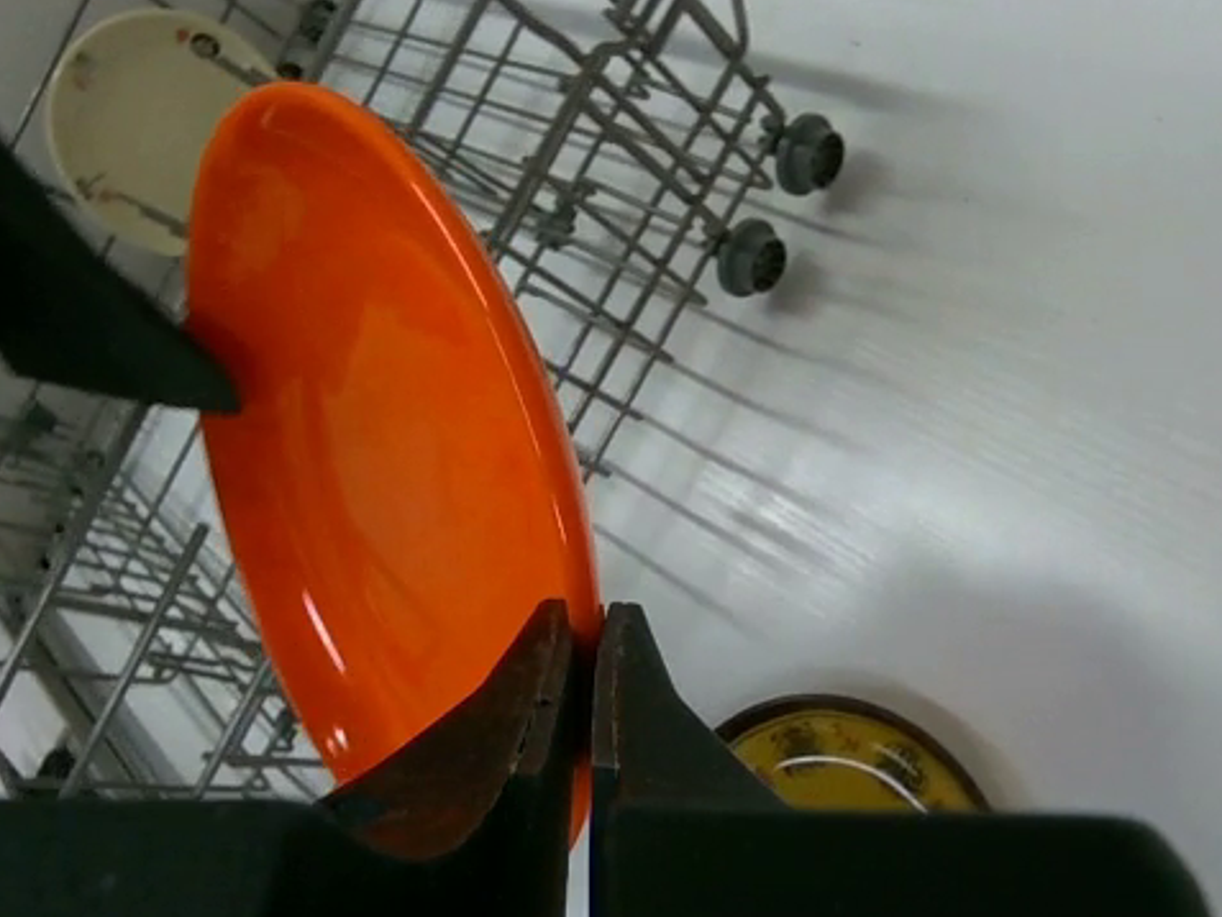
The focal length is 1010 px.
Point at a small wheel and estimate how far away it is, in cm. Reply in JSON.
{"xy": [810, 149], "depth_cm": 43.8}
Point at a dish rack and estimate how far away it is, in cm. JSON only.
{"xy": [544, 34], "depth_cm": 33.8}
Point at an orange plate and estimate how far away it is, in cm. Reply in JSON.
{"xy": [395, 462], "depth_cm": 19.9}
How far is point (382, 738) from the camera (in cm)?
21.2
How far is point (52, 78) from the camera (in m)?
0.613
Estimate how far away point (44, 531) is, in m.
0.777
